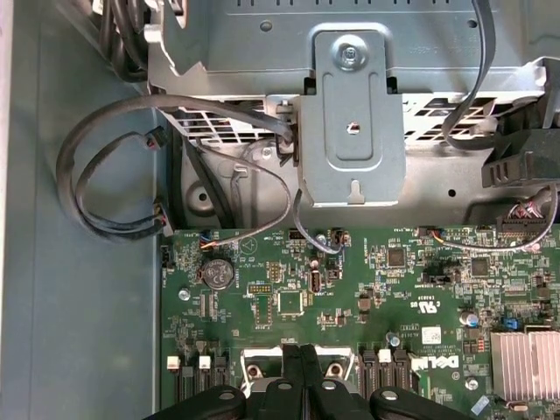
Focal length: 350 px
Seen through the front of a slide of this image, which side holds the green motherboard at pixel 416,302, right or left?
1: left
2: right
2: right
Splitting the photo down the middle, which half would be safe to throw away if the part of the green motherboard at pixel 416,302 is needed, right or left?
1: left
2: right
1: left
